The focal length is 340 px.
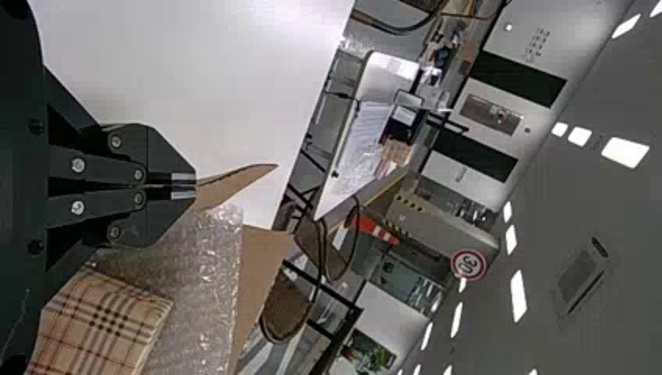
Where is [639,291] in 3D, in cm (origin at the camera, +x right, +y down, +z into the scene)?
(244.2, 83.6, 265.8)

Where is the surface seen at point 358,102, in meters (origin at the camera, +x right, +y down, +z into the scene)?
(0.081, -0.253, 1.020)

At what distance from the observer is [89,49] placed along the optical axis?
24.4 cm

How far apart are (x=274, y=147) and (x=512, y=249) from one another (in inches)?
282.69

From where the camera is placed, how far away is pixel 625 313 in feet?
8.770

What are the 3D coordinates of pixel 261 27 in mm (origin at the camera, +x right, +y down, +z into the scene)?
(-78, -178, 375)

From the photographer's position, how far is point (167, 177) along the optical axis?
6.57 inches

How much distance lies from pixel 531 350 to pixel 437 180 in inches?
278.68

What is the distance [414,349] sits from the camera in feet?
31.853

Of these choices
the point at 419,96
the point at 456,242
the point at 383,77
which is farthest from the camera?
the point at 456,242

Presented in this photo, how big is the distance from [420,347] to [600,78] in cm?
799.9

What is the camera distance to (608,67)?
6886mm

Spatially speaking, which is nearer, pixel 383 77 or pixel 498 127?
pixel 383 77

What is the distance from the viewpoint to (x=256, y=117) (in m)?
0.445

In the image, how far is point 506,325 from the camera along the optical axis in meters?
4.848

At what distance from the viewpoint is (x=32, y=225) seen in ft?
0.306

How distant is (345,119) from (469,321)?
7038 mm

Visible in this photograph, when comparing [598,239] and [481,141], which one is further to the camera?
[481,141]

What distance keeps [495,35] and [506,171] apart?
146.54 inches

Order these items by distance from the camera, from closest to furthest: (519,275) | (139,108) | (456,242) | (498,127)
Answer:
(139,108)
(519,275)
(456,242)
(498,127)

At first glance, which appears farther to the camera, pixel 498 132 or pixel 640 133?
pixel 498 132

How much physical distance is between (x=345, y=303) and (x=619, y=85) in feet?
20.868

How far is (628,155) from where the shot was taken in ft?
13.040
